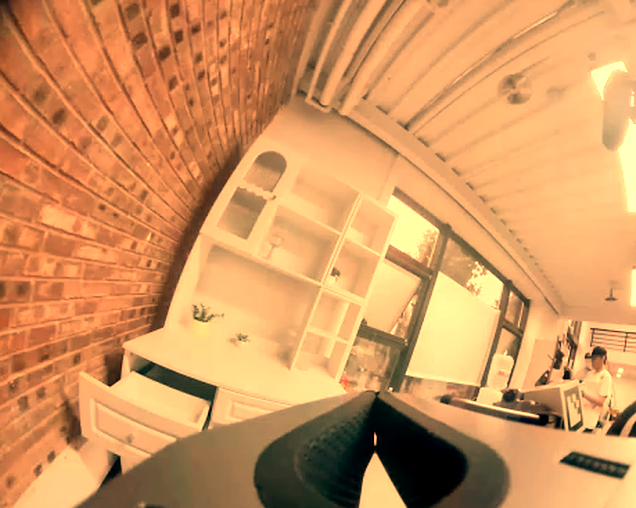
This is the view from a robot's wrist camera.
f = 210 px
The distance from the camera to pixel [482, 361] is 2.18 m.
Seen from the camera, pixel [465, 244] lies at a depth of 2.34 m.
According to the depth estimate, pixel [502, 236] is 2.01 m from the camera.
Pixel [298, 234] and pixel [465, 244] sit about 2.25 m from each other.
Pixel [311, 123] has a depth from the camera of 1.70 m.
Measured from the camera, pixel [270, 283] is 1.40 m away.
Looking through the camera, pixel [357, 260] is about 1.52 m away.
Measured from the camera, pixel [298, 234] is 1.44 m away.
